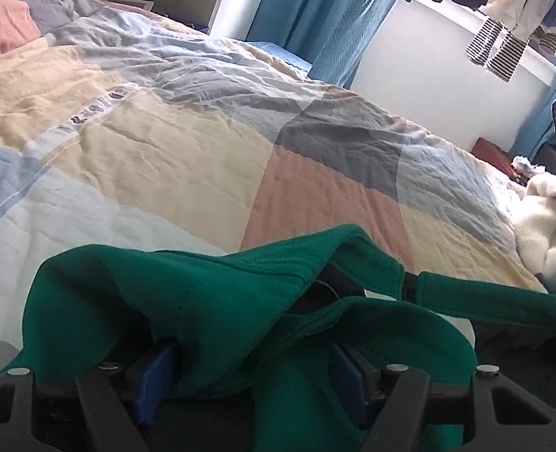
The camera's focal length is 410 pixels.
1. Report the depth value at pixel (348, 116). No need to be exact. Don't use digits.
Seven hundred three millimetres.
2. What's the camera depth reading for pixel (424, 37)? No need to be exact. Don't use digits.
One thousand nine hundred fourteen millimetres.
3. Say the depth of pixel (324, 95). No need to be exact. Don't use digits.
Seven hundred fifty-six millimetres.
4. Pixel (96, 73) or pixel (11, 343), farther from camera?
Pixel (96, 73).
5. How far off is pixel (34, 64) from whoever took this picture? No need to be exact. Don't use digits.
Four hundred forty-two millimetres.
